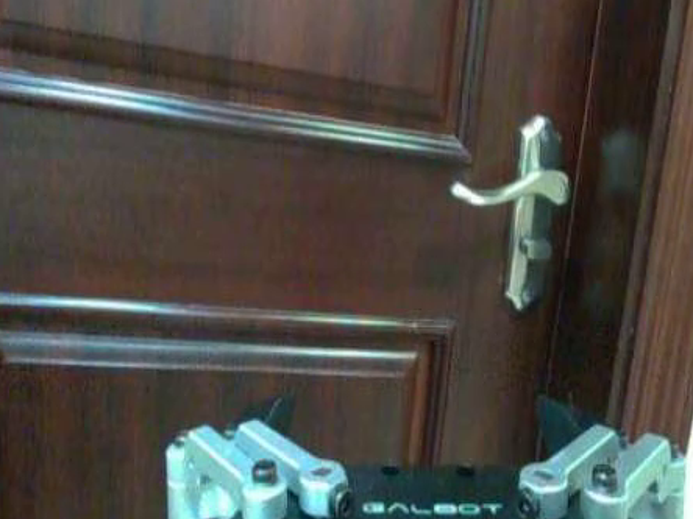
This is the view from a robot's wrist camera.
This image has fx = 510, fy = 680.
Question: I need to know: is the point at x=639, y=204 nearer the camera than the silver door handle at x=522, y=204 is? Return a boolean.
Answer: True

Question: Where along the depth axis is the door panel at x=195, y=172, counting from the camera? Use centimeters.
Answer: About 46.1cm

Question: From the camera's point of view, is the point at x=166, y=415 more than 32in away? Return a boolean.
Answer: False

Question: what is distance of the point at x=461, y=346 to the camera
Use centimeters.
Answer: About 52.7cm

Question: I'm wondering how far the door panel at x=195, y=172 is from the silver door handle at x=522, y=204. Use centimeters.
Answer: About 31.1cm

